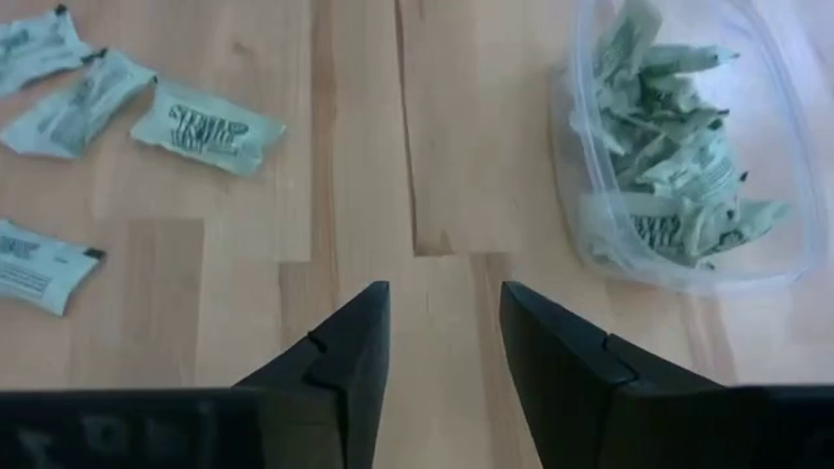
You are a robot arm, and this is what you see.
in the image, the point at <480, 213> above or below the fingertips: above
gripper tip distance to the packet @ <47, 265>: 155 millimetres
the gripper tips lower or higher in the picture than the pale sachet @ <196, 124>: lower
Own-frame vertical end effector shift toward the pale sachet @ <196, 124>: up
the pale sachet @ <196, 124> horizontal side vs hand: left
